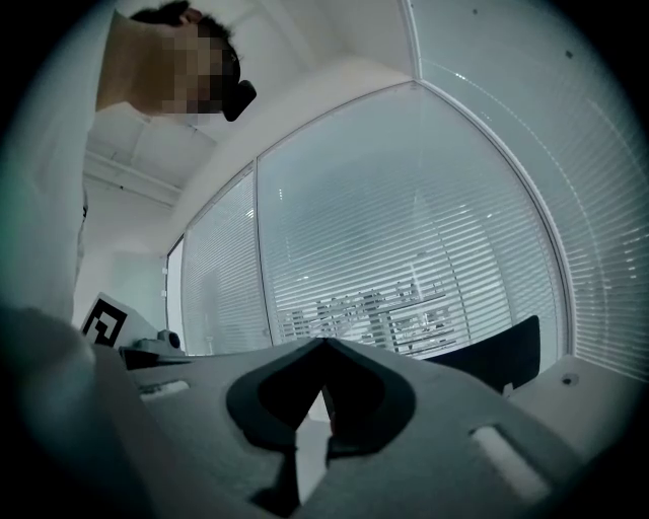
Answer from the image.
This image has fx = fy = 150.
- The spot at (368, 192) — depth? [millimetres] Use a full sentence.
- Along the camera's viewing axis, the spot at (368, 192) is 510 mm out.
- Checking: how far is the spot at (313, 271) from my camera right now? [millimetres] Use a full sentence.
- The distance between the lens and the spot at (313, 271) is 548 mm.
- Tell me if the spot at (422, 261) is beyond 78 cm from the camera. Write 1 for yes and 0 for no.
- 0
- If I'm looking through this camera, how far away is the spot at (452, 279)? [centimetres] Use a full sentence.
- In camera coordinates, the spot at (452, 279) has a depth of 37 cm.
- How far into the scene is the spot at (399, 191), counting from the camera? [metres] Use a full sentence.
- The distance from the camera to the spot at (399, 191) is 0.47 m.
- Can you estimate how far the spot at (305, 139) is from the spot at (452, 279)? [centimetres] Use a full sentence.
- As the crow flies, the spot at (452, 279) to the spot at (305, 139) is 90 cm.
